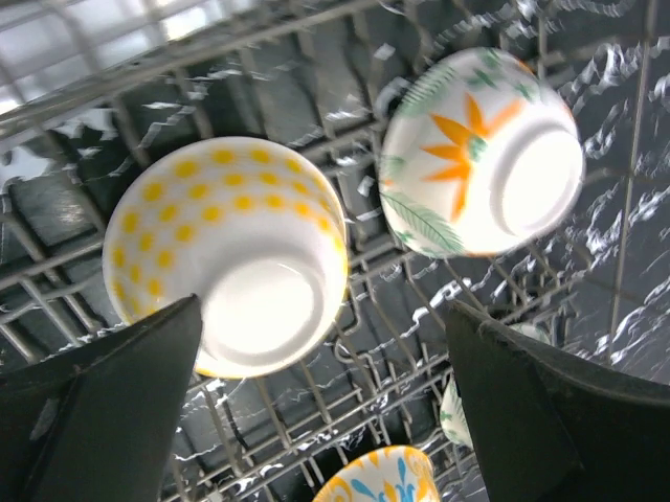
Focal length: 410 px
Let me know whether the orange-leafed bowl seen at (482, 157) exceeds 2 in in width. True or false?
Answer: True
Of the orange-leafed bowl seen at (482, 157) and the yellow-dotted bowl seen at (225, 256), which is a longer way from the camera? Tell me briefly.
Answer: The orange-leafed bowl is farther.
